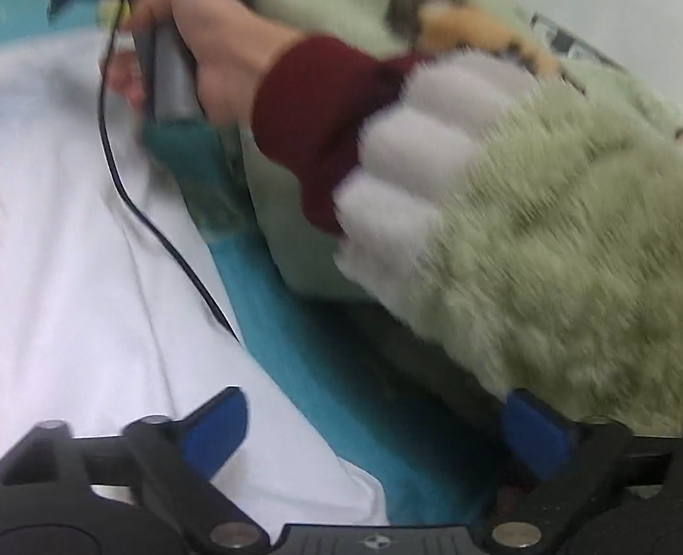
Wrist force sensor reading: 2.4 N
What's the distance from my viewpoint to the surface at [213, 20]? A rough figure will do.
237 mm.
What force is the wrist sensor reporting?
2.4 N
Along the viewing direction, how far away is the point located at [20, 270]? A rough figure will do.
243 mm.
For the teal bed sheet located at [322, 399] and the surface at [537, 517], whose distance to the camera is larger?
The teal bed sheet located at [322, 399].
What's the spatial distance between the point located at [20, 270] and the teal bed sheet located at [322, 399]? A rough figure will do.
202 mm.
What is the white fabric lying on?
A teal, cloth-like surface
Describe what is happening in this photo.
A person wearing a fluffy green and white sleeve with a dark red cuff reaches across the view, holding a grey object, near a black cable. Below are white fabric and a teal surface, and the black gripper with blue pads shows along the bottom edge. The picture is somewhat blurry.
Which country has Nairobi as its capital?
Kenya
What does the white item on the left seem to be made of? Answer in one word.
Fabric
